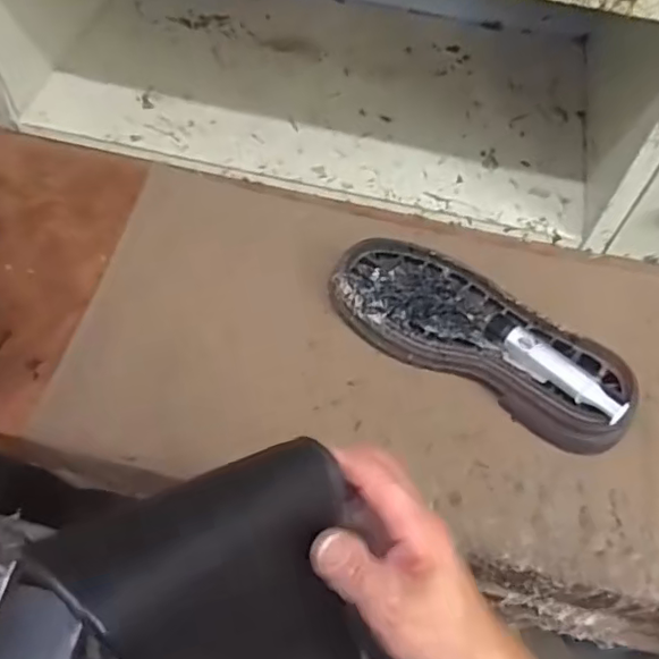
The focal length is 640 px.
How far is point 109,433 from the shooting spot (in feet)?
1.55

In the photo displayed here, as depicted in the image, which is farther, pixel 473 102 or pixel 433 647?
pixel 473 102

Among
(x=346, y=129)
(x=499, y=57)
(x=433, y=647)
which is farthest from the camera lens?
(x=499, y=57)

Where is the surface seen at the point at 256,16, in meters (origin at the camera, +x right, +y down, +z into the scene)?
(-0.081, -0.342, 0.738)

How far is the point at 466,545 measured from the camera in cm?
44.6

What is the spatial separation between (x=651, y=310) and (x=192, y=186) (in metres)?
0.42

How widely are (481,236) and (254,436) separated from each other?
0.28m

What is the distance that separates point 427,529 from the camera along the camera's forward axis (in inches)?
12.05

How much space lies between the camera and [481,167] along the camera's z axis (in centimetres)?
63.5

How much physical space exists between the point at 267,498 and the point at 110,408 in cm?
23.4

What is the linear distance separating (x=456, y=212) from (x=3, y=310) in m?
0.41

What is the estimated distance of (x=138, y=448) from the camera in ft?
1.53

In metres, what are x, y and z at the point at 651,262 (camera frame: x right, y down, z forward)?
(0.293, -0.057, 0.589)

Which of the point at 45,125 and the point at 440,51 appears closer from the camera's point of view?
the point at 45,125

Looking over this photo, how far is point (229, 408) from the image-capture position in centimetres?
49.1

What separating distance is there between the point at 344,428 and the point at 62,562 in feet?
0.92

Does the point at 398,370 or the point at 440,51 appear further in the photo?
the point at 440,51

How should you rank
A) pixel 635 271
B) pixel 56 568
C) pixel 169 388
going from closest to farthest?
pixel 56 568 → pixel 169 388 → pixel 635 271

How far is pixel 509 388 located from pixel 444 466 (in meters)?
0.08

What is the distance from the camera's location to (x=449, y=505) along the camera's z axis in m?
0.46

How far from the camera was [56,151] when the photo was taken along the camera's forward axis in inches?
24.32

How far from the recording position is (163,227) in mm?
561

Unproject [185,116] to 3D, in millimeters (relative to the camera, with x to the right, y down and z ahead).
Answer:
(-143, -206, 648)
